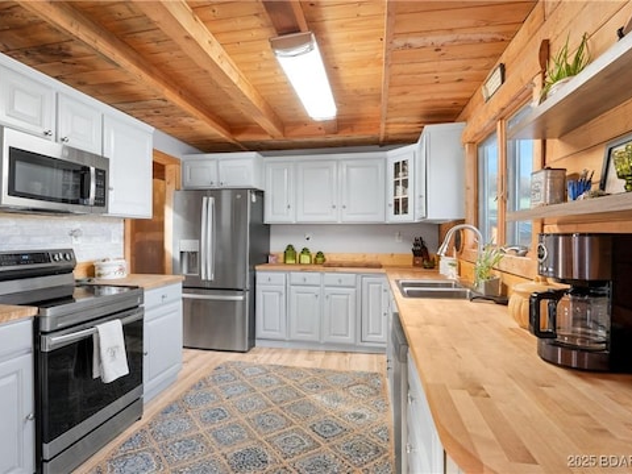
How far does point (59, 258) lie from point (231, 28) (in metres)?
1.83

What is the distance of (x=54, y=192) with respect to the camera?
205 centimetres

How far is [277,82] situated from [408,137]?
1.83 meters

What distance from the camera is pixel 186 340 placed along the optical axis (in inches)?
149

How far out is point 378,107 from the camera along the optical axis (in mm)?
3435

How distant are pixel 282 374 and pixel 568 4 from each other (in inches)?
119

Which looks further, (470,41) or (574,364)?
(470,41)

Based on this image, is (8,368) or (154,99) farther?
(154,99)

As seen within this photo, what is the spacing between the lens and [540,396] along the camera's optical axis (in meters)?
0.81

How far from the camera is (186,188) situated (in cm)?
396

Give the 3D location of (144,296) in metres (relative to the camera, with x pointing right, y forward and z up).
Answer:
(-1.20, 2.41, -0.42)

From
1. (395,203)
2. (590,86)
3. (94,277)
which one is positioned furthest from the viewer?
(395,203)

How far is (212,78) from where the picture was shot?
8.39 feet

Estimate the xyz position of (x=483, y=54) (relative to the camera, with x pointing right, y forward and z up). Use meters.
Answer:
(1.05, 2.25, 1.14)

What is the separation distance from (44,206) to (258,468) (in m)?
1.89

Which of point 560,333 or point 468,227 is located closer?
point 560,333

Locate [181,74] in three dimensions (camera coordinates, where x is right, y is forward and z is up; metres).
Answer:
(-1.01, 2.59, 1.21)

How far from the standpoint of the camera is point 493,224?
2.70 m

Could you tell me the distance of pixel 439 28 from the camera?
6.35ft

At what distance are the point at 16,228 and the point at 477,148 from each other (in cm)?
340

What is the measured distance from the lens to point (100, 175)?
7.80 feet

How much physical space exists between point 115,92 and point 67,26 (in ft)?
3.30

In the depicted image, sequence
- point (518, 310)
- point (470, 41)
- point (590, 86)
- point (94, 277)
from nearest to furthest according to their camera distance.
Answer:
point (590, 86) → point (518, 310) → point (470, 41) → point (94, 277)
